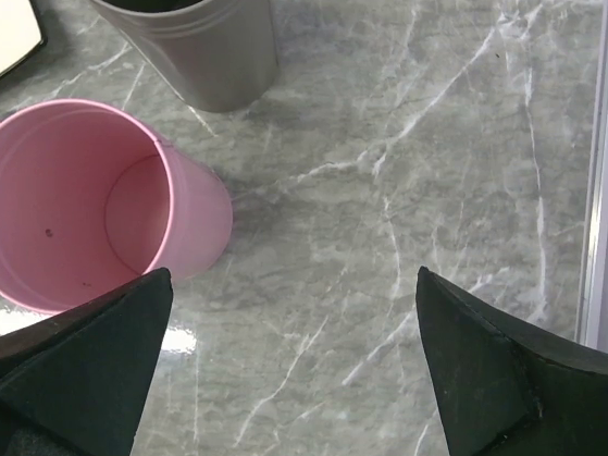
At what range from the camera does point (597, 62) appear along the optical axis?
36.0 cm

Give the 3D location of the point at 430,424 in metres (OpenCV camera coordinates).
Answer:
(0.105, 0.164, 0.355)

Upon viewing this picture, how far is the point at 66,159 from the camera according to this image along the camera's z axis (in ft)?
0.861

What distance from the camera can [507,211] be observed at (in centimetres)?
35.8

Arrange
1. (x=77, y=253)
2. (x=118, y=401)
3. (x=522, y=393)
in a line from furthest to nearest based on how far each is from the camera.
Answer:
(x=77, y=253)
(x=118, y=401)
(x=522, y=393)

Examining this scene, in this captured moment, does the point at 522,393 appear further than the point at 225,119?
No

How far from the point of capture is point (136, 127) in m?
0.249

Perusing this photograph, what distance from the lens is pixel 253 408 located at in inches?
14.00

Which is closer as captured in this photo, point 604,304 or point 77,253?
point 77,253

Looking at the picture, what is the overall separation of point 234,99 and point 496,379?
11.82 inches

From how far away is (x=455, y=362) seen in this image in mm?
108

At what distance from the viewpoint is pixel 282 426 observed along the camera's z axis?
1.166 feet

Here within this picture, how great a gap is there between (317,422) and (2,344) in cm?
31.2

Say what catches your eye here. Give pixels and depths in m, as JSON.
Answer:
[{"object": "pink container", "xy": [58, 208], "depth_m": 0.279}, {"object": "grey container", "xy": [185, 33], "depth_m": 0.224}, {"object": "metal rail", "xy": [604, 184], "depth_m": 0.361}]

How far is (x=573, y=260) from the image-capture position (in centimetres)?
35.7

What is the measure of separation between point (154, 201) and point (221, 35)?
0.538 ft

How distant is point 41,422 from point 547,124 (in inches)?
15.69

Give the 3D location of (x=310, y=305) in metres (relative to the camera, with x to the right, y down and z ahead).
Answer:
(0.005, 0.064, 0.357)
